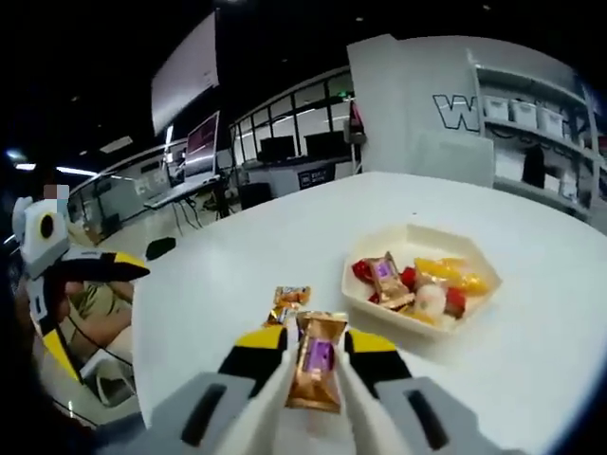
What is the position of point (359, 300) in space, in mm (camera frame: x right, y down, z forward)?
(44, 61, 179)

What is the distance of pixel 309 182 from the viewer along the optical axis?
224.3cm

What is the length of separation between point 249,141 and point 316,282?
223.66 inches

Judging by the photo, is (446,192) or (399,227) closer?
(399,227)

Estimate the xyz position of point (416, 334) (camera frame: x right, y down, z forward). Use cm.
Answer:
(10.4, 9.8, 16.3)

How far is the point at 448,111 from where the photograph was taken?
5.253ft

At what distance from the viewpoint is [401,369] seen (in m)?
0.061

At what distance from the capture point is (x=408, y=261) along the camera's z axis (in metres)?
0.271

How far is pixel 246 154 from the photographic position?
5201 millimetres

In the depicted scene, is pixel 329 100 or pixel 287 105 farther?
pixel 287 105

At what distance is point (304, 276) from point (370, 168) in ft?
8.349

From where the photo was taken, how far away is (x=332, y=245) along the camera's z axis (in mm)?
354

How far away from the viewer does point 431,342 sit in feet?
0.489

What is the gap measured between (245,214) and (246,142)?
5.409m

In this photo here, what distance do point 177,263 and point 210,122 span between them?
55.1 cm

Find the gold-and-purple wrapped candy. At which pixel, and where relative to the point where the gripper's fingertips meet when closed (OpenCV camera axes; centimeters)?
(318, 372), offset (-0.9, 1.7, -3.9)

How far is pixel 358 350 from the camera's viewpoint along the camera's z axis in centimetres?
7.9

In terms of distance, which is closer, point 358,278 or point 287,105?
point 358,278
